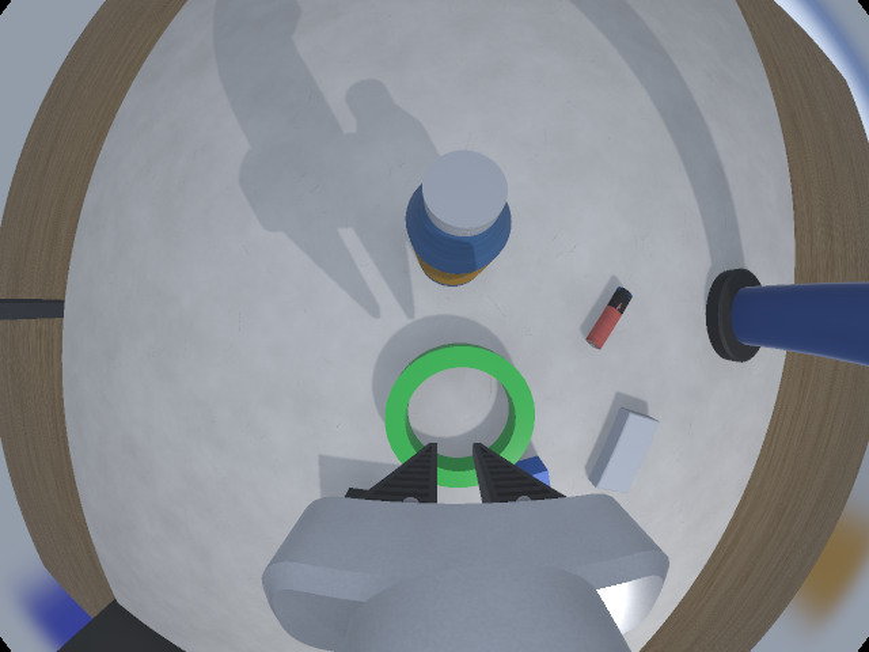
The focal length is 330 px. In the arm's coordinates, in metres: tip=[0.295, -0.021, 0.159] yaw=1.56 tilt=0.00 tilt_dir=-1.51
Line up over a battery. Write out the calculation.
Battery: at (608, 318)
Spot straight below the gripper: (450, 406)
Error right in the picture ~ 0.117 m
Error up in the picture ~ 0.067 m
Picture right, in the arm's axes = (cos(yaw), sin(yaw)) = (cos(1.56), sin(1.56)) = (0.011, 1.000)
Picture up, in the arm's axes = (-sin(yaw), cos(yaw)) = (-1.000, 0.011)
Move = error right * picture right + error up * picture up = 0.117 * (0.011, 1.000) + 0.067 * (-1.000, 0.011) = (-0.066, 0.118) m
Goal = tip + move = (0.295, -0.021) + (-0.066, 0.118) = (0.229, 0.097) m
Distance to move = sqrt((-0.066)**2 + 0.118**2) = 0.135 m
Lined up before the move (within 0.02 m)? 0.135 >= 0.02, so no
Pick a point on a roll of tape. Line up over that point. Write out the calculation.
Roll of tape: at (460, 357)
Spot straight below the gripper: (450, 406)
Error right in the picture ~ 0.006 m
Error up in the picture ~ 0.040 m
Picture right, in the arm's axes = (cos(yaw), sin(yaw)) = (cos(1.56), sin(1.56)) = (0.011, 1.000)
Picture up, in the arm's axes = (-sin(yaw), cos(yaw)) = (-1.000, 0.011)
Move = error right * picture right + error up * picture up = 0.006 * (0.011, 1.000) + 0.040 * (-1.000, 0.011) = (-0.040, 0.006) m
Goal = tip + move = (0.295, -0.021) + (-0.040, 0.006) = (0.255, -0.015) m
Distance to move = sqrt((-0.040)**2 + 0.006**2) = 0.040 m
Lined up before the move (within 0.02 m)? 0.040 >= 0.02, so no
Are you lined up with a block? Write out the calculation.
Block: at (623, 451)
Spot straight below the gripper: (450, 406)
Error right in the picture ~ 0.141 m
Error up in the picture ~ -0.038 m
Picture right, in the arm's axes = (cos(yaw), sin(yaw)) = (cos(1.56), sin(1.56)) = (0.011, 1.000)
Picture up, in the arm's axes = (-sin(yaw), cos(yaw)) = (-1.000, 0.011)
Move = error right * picture right + error up * picture up = 0.141 * (0.011, 1.000) + (-0.038) * (-1.000, 0.011) = (0.040, 0.141) m
Goal = tip + move = (0.295, -0.021) + (0.040, 0.141) = (0.335, 0.120) m
Distance to move = sqrt(0.040**2 + 0.141**2) = 0.147 m
Lined up (within 0.02 m)? 0.147 >= 0.02, so no
